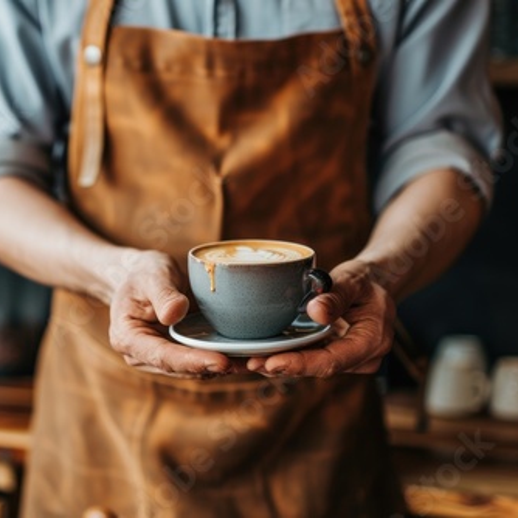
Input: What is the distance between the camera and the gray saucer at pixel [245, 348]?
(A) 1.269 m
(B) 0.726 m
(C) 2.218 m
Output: A
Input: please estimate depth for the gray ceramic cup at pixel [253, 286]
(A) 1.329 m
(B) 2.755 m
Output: A
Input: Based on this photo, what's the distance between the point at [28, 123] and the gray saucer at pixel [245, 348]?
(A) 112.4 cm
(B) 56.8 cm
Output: B
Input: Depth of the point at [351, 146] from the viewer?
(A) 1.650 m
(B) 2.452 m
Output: A
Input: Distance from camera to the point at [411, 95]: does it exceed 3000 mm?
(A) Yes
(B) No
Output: B
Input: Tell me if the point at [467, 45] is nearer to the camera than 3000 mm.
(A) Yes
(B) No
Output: A
